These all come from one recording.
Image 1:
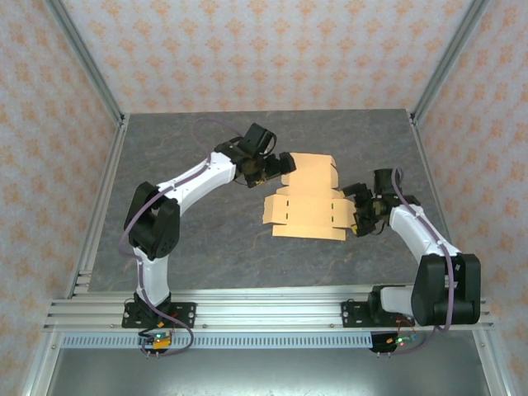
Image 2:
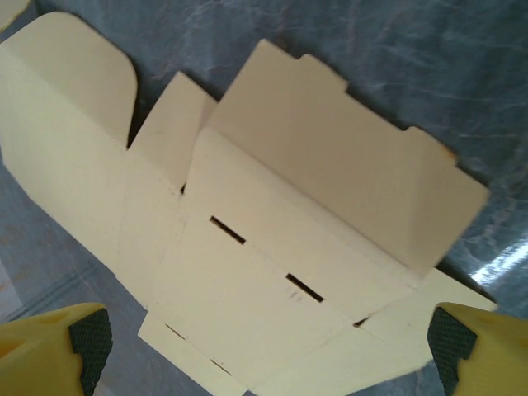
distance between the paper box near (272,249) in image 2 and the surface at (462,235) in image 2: 0.075 metres
